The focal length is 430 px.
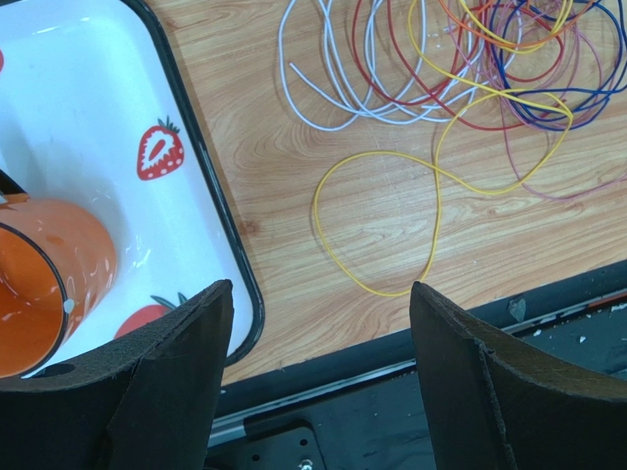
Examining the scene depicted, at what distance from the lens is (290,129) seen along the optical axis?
29.7cm

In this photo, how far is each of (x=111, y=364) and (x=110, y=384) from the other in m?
0.014

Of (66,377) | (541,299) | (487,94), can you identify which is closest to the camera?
(66,377)

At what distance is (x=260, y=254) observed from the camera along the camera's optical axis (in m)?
0.315

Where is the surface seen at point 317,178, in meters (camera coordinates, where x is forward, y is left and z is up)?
(0.307, -0.003, 0.041)

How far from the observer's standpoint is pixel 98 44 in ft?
0.881

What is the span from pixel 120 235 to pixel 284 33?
177 mm

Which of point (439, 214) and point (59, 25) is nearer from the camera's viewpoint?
point (59, 25)

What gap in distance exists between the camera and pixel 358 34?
0.288m

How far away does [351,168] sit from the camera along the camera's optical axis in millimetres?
308

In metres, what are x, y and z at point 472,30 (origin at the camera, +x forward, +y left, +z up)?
(0.294, -0.111, 0.143)

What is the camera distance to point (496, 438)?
0.074 meters

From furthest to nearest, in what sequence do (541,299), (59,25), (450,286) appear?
(541,299)
(450,286)
(59,25)

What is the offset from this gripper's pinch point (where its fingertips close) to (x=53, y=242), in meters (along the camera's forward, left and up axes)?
(0.074, 0.139, 0.016)

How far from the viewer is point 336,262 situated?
0.322m

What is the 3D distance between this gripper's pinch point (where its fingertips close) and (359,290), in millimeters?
185

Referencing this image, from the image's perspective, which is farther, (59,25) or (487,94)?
(487,94)

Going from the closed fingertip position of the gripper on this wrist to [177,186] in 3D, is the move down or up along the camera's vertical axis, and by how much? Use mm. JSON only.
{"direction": "up", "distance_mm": 54}

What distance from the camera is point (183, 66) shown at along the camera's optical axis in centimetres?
28.1

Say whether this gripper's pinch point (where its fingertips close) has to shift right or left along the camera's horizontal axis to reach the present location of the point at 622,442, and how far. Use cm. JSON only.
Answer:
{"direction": "right", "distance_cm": 3.3}

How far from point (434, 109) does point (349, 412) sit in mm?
249

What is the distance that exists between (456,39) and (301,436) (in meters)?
0.324

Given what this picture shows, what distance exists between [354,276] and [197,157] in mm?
143

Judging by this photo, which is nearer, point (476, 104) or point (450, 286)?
point (476, 104)

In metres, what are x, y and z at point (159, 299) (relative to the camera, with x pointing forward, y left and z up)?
(0.310, 0.112, -0.047)

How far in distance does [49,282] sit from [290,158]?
0.185 m

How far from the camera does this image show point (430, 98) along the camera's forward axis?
30.1 cm
